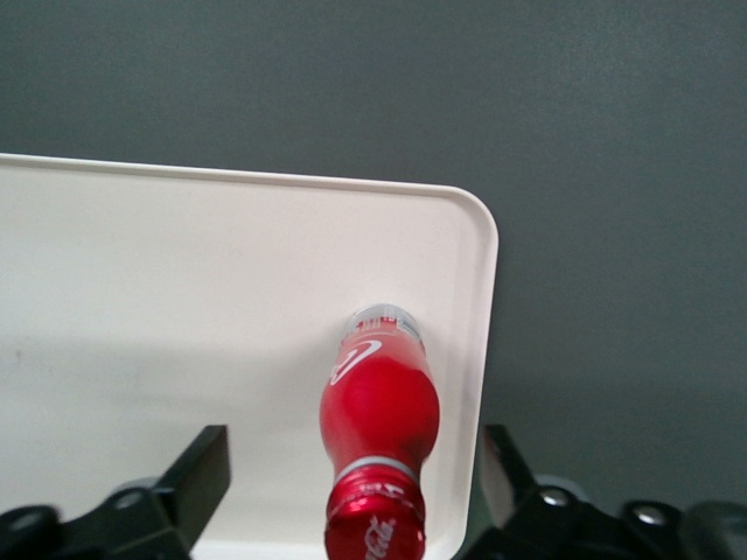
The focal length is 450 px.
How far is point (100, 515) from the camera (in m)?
0.094
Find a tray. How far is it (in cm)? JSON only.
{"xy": [177, 300], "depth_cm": 29.1}
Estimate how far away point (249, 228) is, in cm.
28.6
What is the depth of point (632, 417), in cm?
30.9
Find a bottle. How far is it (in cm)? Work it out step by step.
Location: (379, 399)
Opposite edges: (321, 432), (437, 432)
Apparent size = 437 - 321 = 116 px
Real size ≈ 4.3 cm
Depth = focal length * real size / apparent size = 450 * 4.3 / 116 = 16.7 cm
